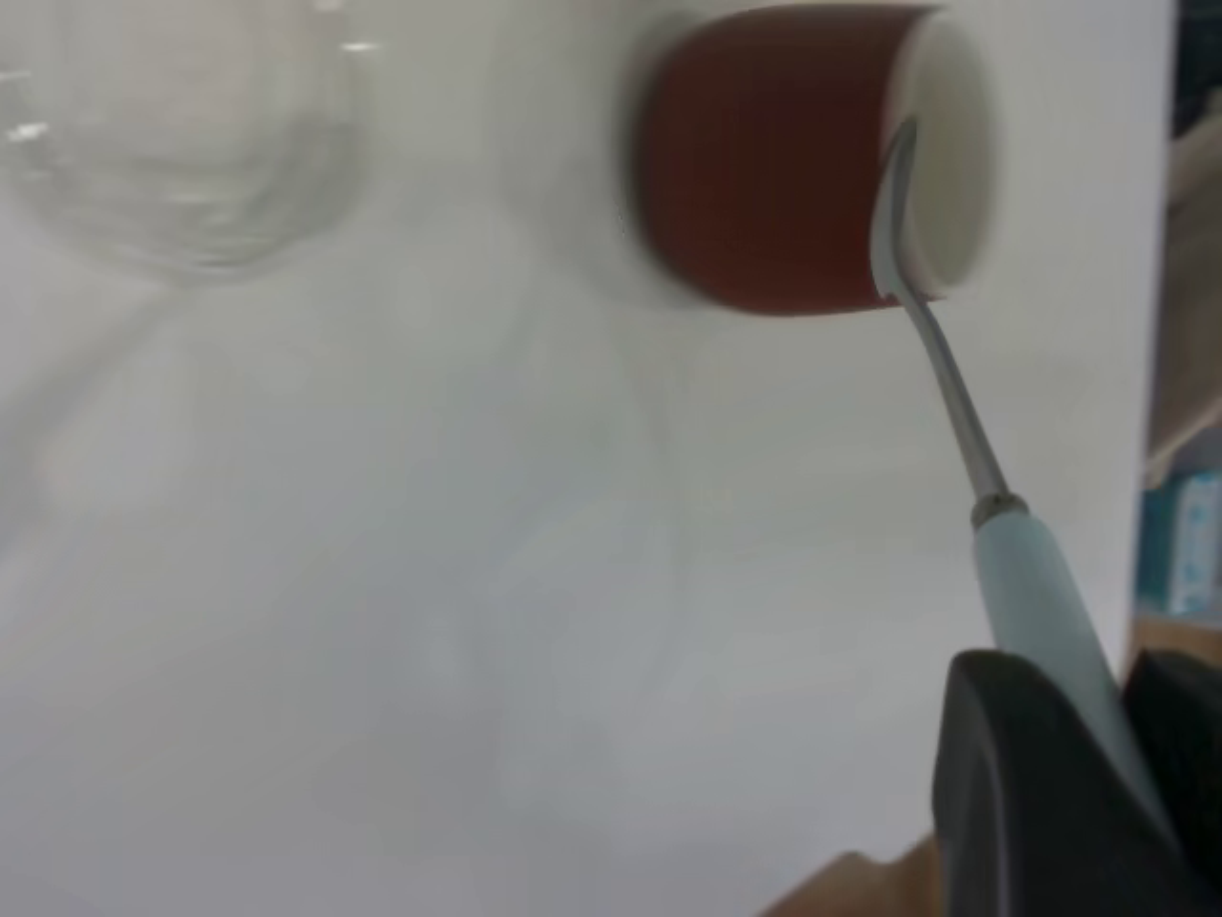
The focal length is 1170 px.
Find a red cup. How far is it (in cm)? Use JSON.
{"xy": [774, 109], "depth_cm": 32.2}
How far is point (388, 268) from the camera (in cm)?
29.2
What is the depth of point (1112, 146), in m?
0.717
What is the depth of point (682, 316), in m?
0.389
